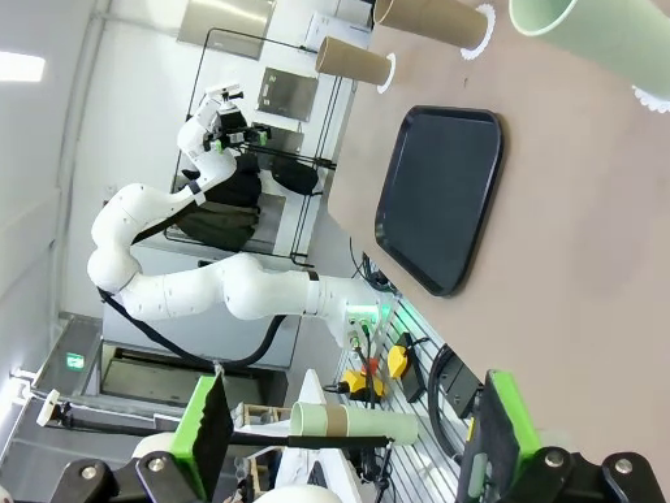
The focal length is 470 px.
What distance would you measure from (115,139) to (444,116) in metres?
4.252

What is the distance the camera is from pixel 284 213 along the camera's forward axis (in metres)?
4.657

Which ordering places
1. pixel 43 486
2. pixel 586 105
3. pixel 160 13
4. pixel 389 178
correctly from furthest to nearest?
1. pixel 160 13
2. pixel 43 486
3. pixel 389 178
4. pixel 586 105

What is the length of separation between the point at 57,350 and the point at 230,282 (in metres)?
4.309

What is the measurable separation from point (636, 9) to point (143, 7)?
15.376 ft

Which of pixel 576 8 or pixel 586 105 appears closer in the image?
pixel 576 8

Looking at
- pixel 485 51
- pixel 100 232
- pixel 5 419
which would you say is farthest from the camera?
pixel 5 419

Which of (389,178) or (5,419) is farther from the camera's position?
(5,419)

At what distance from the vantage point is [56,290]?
4.401 metres

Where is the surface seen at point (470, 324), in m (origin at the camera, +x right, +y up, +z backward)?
(0.171, -0.092, -0.574)

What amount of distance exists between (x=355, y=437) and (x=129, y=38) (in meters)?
4.389

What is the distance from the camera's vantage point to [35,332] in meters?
3.731

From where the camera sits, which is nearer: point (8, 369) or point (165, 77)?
point (8, 369)

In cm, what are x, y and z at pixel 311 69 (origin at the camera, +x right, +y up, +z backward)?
(-23.3, 177.3, -435.4)

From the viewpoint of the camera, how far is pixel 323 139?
15.038 feet

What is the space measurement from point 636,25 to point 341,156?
102.7cm

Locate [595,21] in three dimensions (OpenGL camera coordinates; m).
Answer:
(0.170, 0.152, -0.251)

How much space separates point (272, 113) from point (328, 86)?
0.612m

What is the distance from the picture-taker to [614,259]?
1.221ft

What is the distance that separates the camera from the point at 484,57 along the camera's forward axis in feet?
2.070

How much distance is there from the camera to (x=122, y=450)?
314.2 centimetres

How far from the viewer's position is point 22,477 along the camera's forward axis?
263.2 cm

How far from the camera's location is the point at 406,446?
3.049 feet
